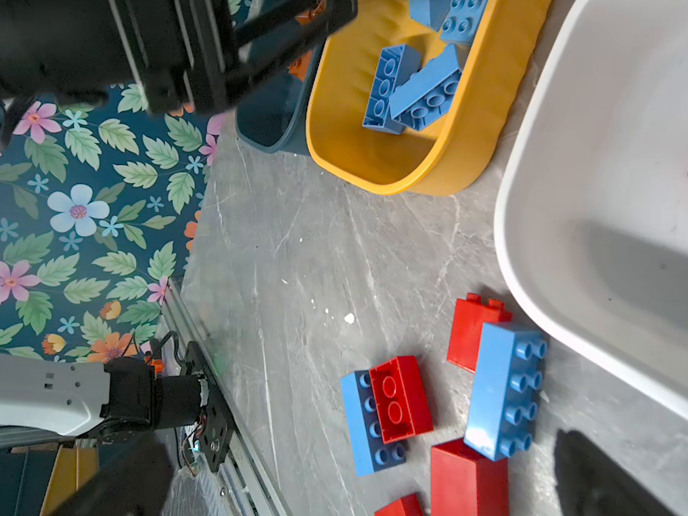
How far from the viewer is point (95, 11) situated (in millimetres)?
163

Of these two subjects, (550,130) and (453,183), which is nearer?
(550,130)

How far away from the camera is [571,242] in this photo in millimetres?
199

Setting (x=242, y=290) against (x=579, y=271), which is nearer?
(x=579, y=271)

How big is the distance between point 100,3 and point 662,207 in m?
0.270

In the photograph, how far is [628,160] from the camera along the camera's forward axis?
19.5 centimetres

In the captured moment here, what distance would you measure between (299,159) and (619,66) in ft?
1.127

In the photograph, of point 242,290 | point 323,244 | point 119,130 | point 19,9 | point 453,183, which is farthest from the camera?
point 119,130

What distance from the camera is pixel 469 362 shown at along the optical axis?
0.798 ft

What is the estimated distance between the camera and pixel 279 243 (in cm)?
48.3

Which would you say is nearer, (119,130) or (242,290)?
(242,290)

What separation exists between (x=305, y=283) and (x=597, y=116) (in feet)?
0.992

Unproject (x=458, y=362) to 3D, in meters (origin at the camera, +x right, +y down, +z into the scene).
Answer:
(0.072, 0.060, 0.249)

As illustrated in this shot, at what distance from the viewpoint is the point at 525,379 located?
0.211 meters

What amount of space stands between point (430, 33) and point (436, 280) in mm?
191

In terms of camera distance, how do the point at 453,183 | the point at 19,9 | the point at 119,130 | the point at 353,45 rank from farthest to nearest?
1. the point at 119,130
2. the point at 353,45
3. the point at 453,183
4. the point at 19,9

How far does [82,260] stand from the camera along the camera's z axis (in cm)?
76.9

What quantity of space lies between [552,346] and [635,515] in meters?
0.165

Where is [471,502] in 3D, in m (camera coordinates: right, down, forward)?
(0.068, 0.121, 0.217)

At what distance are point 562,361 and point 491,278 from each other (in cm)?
6.0

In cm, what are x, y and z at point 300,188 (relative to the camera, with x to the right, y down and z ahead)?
(-5.0, -7.8, 45.8)

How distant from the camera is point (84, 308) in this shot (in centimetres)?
80.6

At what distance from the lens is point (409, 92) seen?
0.913 ft
